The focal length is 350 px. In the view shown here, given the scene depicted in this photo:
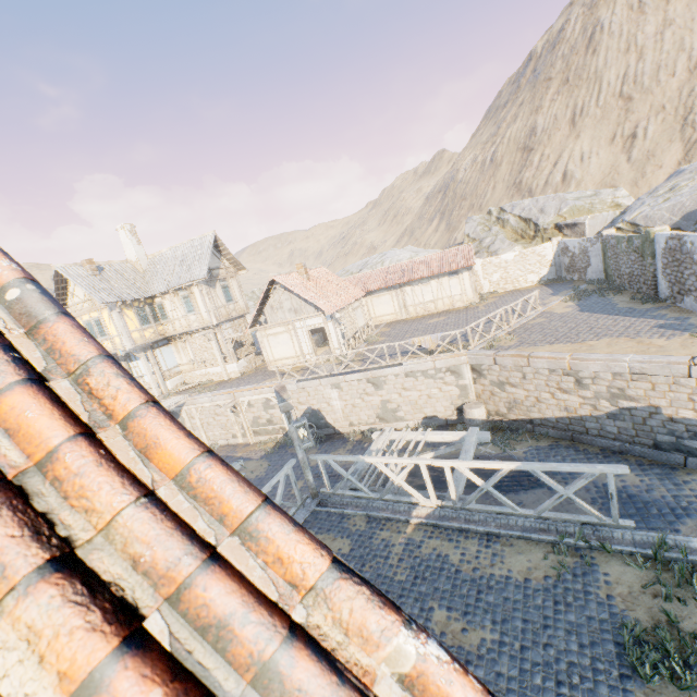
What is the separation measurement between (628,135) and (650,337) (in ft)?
155

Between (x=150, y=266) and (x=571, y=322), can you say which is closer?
(x=571, y=322)

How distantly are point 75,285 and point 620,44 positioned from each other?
251 ft

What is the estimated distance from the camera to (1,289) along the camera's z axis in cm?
110

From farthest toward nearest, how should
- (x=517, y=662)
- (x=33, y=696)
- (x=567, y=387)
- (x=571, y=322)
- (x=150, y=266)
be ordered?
(x=150, y=266)
(x=571, y=322)
(x=567, y=387)
(x=517, y=662)
(x=33, y=696)

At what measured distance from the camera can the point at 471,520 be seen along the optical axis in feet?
21.5

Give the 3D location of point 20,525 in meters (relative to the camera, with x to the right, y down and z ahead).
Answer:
(-0.62, 0.33, 0.66)

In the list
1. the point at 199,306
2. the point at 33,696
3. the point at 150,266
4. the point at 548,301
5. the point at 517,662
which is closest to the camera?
the point at 33,696

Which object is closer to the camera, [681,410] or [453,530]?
[453,530]

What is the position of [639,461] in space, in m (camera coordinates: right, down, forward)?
(9.49, 3.67, 11.35)

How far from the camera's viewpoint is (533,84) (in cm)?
6756

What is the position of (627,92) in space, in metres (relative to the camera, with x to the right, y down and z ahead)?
(37.60, -34.52, 46.91)

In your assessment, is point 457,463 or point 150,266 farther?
point 150,266

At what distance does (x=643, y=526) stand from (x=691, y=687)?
713 cm

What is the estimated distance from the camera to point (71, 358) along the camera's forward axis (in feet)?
3.28

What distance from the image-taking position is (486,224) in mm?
35625

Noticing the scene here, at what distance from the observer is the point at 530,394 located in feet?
46.1

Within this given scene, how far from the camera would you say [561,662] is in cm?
413

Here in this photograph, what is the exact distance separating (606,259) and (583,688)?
23924 millimetres

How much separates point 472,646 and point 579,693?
1.18 metres

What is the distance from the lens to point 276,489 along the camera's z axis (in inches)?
611

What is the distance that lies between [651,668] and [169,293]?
26.5 meters

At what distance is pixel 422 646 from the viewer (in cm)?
78
